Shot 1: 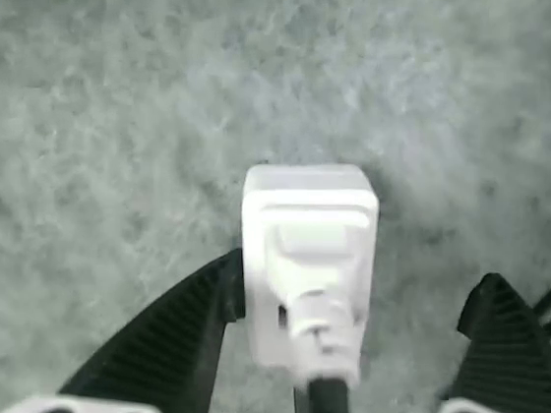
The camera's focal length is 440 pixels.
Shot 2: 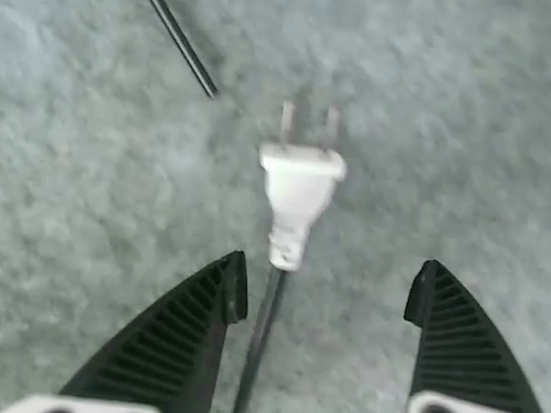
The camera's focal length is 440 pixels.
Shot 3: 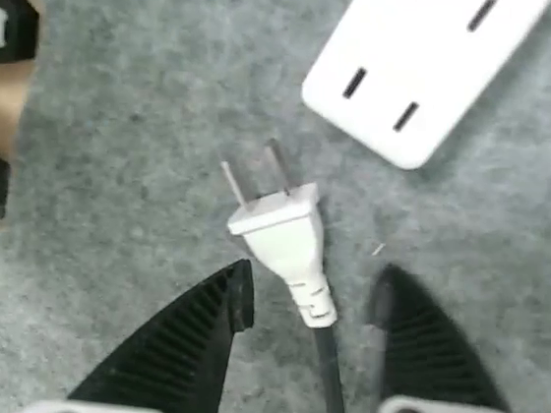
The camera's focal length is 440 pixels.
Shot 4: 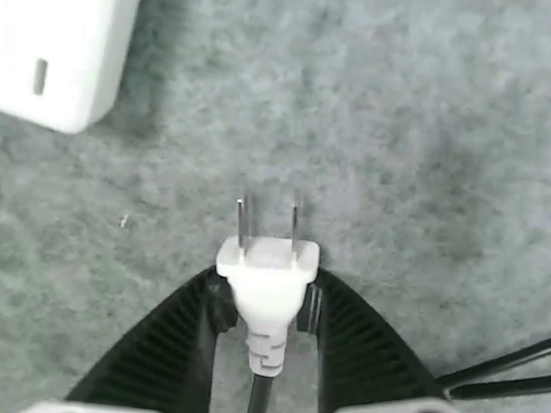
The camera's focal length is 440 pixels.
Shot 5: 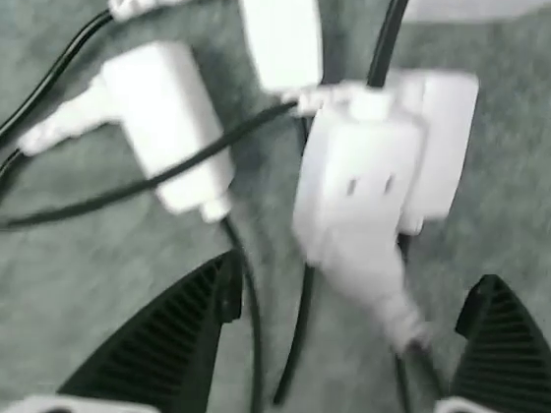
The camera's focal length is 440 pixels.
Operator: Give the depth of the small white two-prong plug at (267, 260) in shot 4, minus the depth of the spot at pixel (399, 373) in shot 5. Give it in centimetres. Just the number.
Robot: -8.3
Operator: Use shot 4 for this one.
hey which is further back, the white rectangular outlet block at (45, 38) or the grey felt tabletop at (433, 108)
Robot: grey felt tabletop
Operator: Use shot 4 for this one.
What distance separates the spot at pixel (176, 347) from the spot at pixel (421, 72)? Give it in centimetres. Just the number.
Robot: 8.1
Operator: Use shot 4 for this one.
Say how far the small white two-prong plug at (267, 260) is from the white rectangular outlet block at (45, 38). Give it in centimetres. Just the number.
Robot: 6.7
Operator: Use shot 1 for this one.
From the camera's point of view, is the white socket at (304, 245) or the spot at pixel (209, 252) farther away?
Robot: spot at pixel (209, 252)
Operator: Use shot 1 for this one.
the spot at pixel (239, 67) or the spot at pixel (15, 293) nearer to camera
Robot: spot at pixel (239, 67)
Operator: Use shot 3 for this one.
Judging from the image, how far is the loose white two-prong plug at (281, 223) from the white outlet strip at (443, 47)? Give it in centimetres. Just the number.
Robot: 5.7
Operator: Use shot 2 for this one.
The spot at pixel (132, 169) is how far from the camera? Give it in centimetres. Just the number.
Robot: 14.2
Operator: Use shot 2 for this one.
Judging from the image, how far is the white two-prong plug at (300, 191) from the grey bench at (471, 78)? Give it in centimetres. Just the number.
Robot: 6.5
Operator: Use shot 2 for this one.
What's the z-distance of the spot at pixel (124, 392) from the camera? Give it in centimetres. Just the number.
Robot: 8.1
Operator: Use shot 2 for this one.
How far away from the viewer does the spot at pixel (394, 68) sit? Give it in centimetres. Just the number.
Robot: 13.6
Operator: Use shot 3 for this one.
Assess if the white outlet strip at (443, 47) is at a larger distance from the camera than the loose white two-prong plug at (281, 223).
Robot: No.
